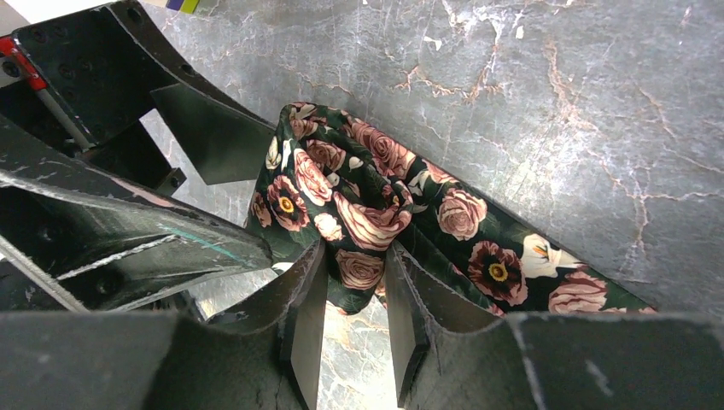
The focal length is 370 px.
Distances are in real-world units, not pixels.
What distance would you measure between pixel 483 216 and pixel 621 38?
0.213ft

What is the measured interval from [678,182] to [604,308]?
40 mm

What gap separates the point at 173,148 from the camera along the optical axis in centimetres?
34.1

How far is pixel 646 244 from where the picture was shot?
0.338ft

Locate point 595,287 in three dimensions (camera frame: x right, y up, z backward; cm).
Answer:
(7.0, -2.4, -10.8)

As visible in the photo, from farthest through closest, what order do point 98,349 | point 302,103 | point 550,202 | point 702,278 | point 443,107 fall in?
point 302,103 > point 443,107 > point 550,202 > point 702,278 > point 98,349

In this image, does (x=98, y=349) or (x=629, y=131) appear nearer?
(x=98, y=349)

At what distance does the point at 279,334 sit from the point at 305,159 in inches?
3.31

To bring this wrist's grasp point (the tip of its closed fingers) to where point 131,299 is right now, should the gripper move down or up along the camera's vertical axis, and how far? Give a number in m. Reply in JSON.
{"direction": "down", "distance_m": 0.022}

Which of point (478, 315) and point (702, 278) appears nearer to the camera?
point (478, 315)

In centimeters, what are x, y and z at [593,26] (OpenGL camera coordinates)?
(6.8, 5.2, -10.6)

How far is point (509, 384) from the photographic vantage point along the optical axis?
0.119 ft

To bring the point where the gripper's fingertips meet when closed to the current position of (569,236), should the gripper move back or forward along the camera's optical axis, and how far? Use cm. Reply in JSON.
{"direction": "back", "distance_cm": 3.3}

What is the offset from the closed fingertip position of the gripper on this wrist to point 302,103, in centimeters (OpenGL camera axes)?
(-2.4, 6.2, -1.5)

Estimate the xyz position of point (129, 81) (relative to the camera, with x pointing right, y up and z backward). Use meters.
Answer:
(-0.114, 0.062, -0.181)

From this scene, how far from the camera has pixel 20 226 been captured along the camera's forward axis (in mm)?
129

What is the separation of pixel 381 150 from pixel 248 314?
0.10 m

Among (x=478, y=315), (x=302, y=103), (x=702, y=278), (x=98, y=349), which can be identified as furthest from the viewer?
(x=302, y=103)

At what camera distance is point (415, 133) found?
154 mm

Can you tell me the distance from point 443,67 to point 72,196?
0.14 m

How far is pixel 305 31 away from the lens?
19.7cm

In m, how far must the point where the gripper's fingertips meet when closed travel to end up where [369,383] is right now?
0.09

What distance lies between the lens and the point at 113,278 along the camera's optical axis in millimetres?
155

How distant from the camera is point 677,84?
9.5cm

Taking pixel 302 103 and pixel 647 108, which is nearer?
pixel 647 108

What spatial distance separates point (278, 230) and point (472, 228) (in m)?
0.08

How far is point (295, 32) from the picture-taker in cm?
20.3
